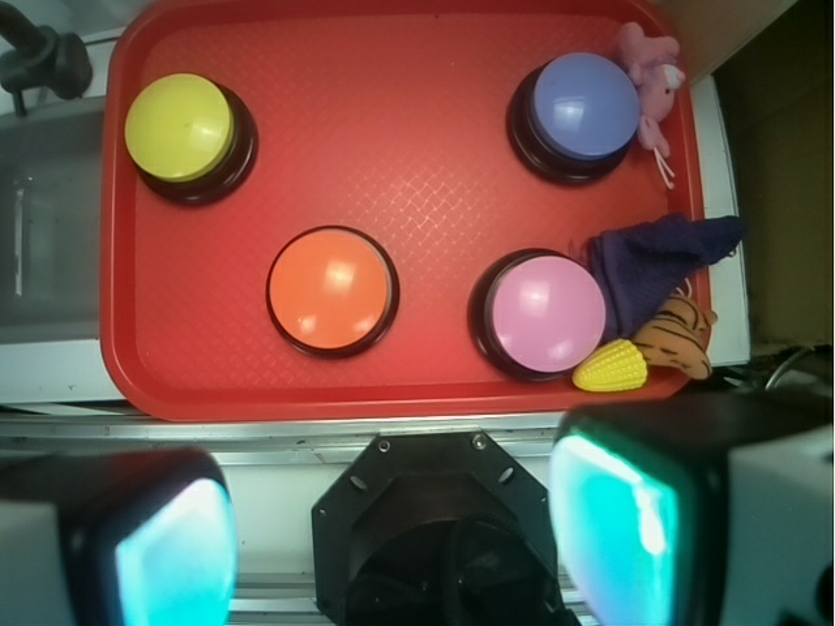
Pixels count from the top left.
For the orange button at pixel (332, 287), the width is 8 centimeters.
